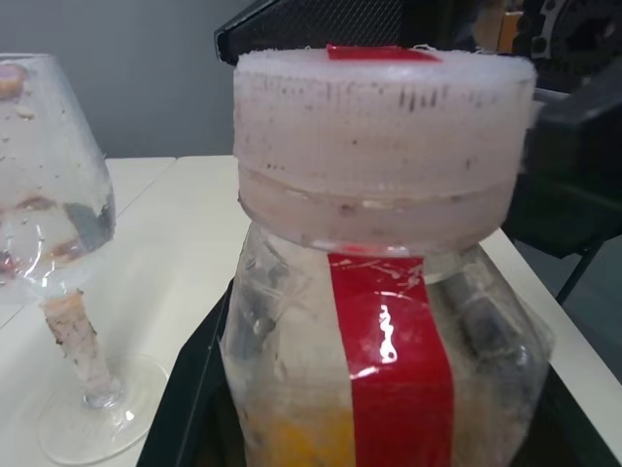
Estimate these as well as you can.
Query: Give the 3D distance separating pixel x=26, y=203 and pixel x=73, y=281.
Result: 4.1 centimeters.
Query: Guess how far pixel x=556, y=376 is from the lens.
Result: 6.5 centimeters.
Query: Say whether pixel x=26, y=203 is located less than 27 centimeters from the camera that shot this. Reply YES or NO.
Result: YES.
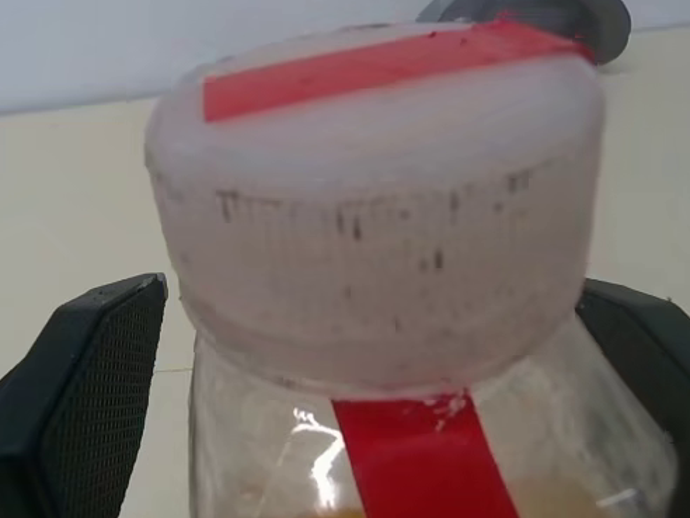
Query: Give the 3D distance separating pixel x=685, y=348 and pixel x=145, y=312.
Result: 7.6 centimeters.
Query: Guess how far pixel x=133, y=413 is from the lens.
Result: 8.1 centimeters.
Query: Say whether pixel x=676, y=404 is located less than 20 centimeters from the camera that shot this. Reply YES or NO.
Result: YES.
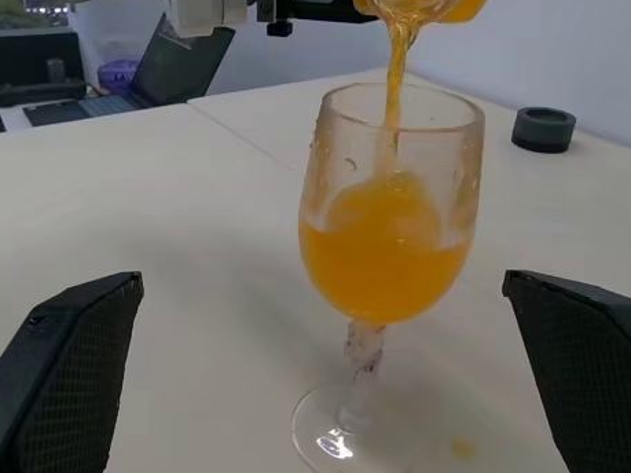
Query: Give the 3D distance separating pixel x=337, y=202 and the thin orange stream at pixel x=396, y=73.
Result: 5.9 centimeters.
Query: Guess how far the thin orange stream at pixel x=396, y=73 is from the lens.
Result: 21.6 centimeters.
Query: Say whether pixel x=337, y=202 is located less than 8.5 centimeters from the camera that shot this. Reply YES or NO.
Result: NO.
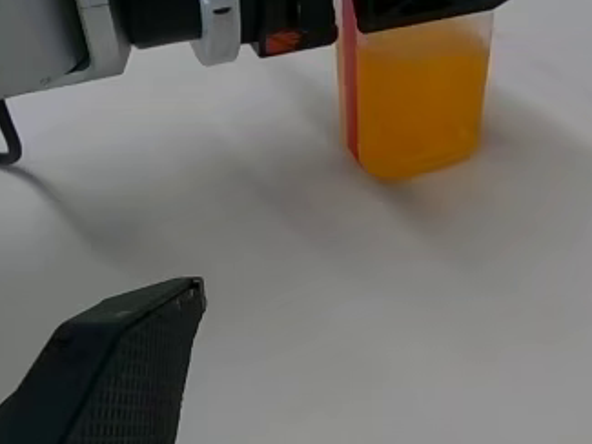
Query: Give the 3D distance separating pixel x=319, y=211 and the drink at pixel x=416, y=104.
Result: 5.7 centimeters.
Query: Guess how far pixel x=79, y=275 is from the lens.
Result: 27.1 centimeters.
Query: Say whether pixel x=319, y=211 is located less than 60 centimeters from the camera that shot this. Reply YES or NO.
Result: YES.
